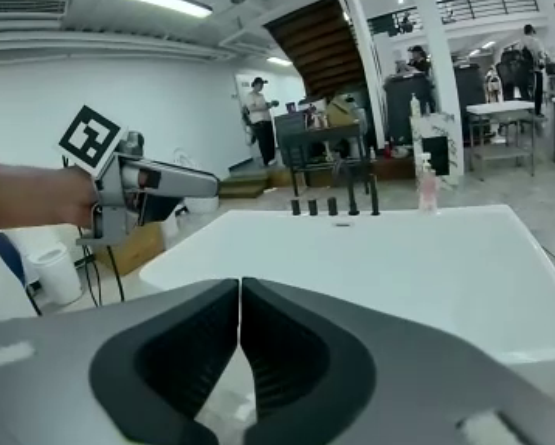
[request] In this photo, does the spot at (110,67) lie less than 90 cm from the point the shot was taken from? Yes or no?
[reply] no
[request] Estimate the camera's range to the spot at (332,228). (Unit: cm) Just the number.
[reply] 115.9
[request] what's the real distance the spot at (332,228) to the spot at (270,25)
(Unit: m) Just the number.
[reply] 3.702
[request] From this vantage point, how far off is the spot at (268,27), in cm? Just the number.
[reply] 299.7
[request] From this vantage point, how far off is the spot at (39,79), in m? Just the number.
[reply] 1.444
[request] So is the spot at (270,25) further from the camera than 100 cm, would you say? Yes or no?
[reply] yes
